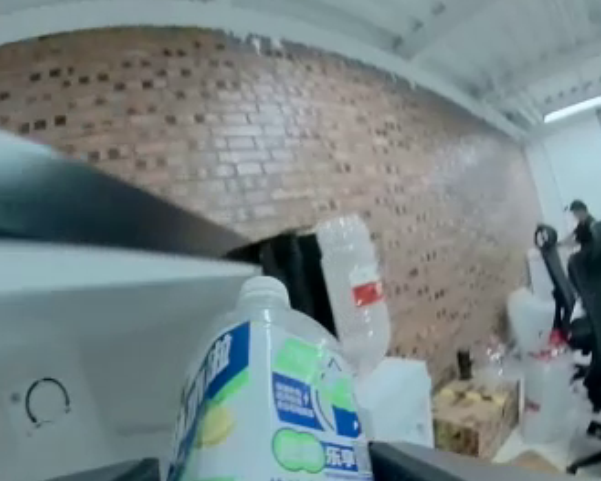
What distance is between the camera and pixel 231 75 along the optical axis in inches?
49.00

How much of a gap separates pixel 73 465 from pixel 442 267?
2.038m

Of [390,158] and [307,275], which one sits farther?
[390,158]

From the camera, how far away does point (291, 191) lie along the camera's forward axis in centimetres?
125.3

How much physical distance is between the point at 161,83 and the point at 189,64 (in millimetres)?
175

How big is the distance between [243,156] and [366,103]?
998 mm

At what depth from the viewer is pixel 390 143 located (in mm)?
1766

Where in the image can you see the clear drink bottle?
(284, 439)

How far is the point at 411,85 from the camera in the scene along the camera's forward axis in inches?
85.95

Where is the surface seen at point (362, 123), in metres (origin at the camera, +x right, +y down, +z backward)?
(0.368, -0.696, -1.662)

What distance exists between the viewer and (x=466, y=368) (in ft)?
5.104

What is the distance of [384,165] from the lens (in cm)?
167.7

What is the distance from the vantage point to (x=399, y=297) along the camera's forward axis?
4.913ft

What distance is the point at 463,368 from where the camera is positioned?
156.6cm

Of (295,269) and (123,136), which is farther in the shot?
(123,136)

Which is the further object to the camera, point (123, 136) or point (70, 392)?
point (123, 136)

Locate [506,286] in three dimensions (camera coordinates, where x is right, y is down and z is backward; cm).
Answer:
(207.9, 34.7, -249.4)

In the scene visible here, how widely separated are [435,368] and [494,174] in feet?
7.594
